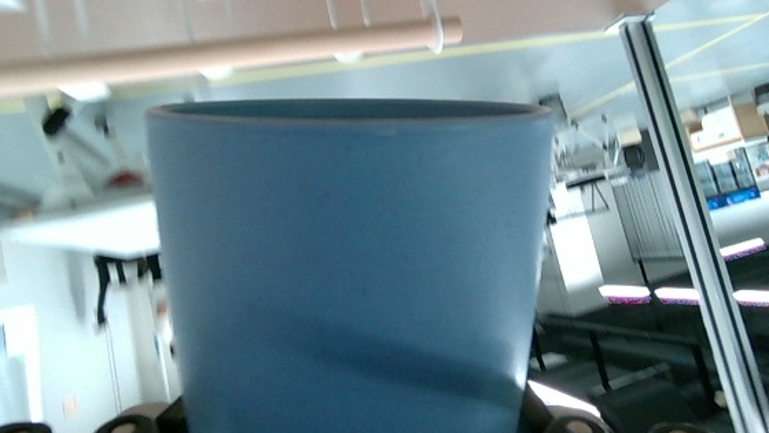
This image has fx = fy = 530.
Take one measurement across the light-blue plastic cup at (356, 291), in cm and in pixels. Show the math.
True size ≈ 6.7 cm
Edges: (168, 291), (536, 291)
Apparent size = 536 - 168 = 368 px
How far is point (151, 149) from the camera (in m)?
0.092
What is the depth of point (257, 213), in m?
0.079
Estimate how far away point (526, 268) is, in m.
0.095
